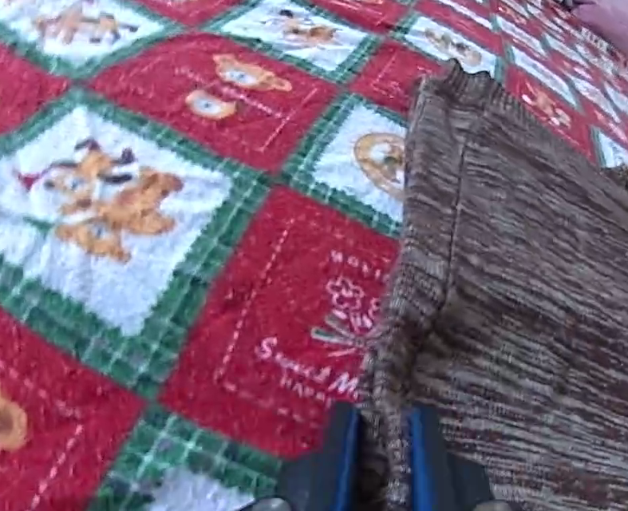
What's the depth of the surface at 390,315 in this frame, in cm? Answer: 14.0
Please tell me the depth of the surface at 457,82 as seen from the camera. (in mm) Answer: 255
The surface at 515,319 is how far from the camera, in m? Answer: 0.157
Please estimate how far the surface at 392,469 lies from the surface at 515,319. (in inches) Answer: 3.1
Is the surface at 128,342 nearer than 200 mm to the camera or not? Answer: yep
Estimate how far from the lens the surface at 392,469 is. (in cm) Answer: 10.3
